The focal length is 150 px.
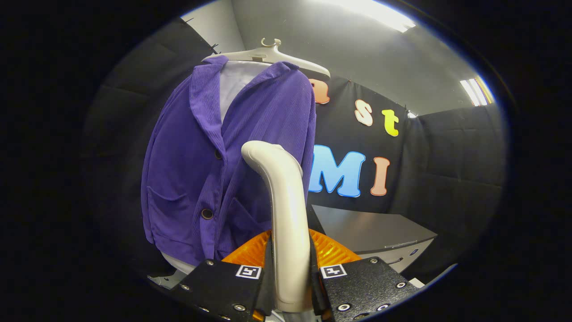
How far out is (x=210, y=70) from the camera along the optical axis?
0.205m

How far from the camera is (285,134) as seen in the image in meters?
0.252

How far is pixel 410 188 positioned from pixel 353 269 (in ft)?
3.787

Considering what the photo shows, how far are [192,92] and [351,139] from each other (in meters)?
0.873

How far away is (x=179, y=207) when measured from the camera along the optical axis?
21.2cm

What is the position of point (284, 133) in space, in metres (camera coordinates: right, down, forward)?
(-0.010, -0.068, 0.251)

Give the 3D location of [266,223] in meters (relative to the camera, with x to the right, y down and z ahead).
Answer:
(-0.041, 0.112, 0.231)

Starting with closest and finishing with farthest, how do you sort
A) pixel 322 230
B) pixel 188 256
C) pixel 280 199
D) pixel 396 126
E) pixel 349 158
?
1. pixel 280 199
2. pixel 188 256
3. pixel 322 230
4. pixel 349 158
5. pixel 396 126

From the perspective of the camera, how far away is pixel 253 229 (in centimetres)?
22.3

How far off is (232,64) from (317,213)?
54.6 centimetres

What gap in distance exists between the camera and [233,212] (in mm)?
219

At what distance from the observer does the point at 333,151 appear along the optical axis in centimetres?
82.5

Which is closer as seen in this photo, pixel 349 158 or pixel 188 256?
pixel 188 256

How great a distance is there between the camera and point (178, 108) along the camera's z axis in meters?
0.208

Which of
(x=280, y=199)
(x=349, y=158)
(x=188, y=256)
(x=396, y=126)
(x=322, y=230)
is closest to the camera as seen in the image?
(x=280, y=199)

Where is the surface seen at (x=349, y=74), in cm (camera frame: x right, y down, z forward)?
(50.2, -90.2, 94.4)

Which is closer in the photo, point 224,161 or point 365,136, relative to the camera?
point 224,161

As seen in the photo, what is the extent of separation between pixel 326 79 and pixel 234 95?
0.245 metres

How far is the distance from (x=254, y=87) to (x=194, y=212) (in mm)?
281

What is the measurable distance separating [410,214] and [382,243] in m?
0.790

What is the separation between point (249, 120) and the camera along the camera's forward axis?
233 millimetres

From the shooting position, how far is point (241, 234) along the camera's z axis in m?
0.226

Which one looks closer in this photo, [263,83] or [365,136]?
[263,83]
